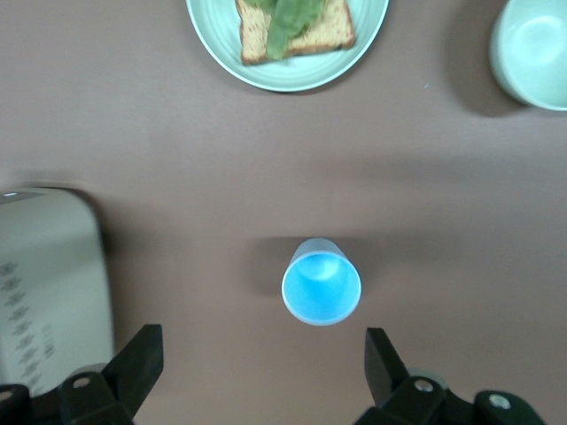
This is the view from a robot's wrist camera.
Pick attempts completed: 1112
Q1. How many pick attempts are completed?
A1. 1112 pick attempts

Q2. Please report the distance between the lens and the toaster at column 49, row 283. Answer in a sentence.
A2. From the lens, the toaster at column 49, row 283 is about 31.9 cm away.

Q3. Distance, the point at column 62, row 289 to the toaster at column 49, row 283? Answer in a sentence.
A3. The distance from the point at column 62, row 289 to the toaster at column 49, row 283 is 1.9 cm.

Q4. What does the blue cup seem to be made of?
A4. It seems to be made of plastic.

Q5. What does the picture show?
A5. A robot gripper is over a greyish surface with a blue cup, a plate of bread topped with green leaves, a pale green bowl-like dish and a white rounded object with markings.

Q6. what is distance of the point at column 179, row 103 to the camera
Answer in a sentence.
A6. The photo places the point at column 179, row 103 at a depth of 38.0 cm.

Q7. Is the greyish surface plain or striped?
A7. Plain

